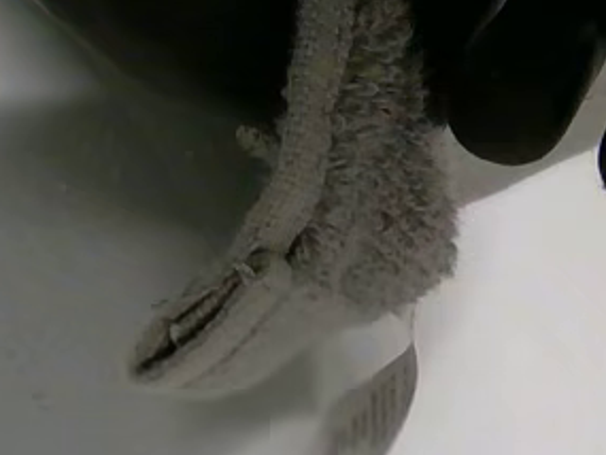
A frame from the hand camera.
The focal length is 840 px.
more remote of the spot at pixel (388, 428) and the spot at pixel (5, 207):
The spot at pixel (388, 428).
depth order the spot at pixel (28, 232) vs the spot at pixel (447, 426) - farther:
The spot at pixel (447, 426).
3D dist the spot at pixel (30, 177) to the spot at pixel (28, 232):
0.013 m.
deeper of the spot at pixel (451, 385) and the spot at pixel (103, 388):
The spot at pixel (451, 385).
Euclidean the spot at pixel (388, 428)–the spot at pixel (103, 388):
0.070 m.
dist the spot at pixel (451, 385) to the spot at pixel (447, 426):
0.013 m.
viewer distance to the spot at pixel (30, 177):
0.175 m.
